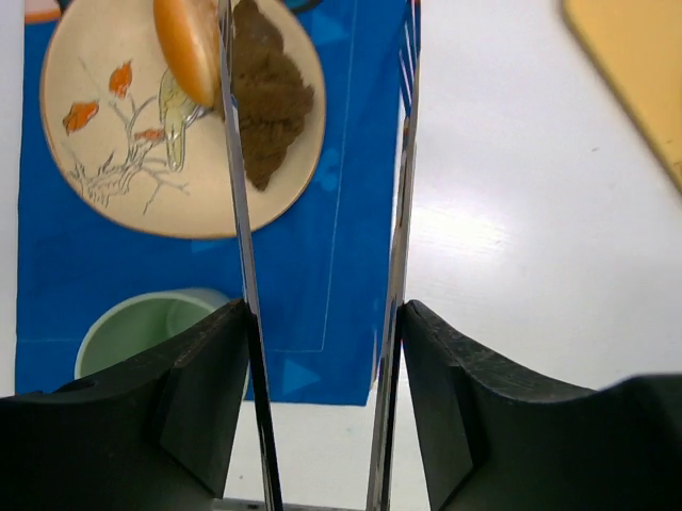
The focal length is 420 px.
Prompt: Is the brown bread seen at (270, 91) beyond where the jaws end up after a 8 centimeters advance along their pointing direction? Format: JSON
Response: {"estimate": true}

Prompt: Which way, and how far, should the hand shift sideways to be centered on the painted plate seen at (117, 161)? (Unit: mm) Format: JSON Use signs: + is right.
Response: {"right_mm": -165}

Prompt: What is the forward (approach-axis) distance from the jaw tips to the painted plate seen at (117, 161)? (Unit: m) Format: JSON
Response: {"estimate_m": 0.176}

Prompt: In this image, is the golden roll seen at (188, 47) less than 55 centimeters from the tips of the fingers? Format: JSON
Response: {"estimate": true}

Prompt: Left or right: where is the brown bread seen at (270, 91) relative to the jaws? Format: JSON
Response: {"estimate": "left"}

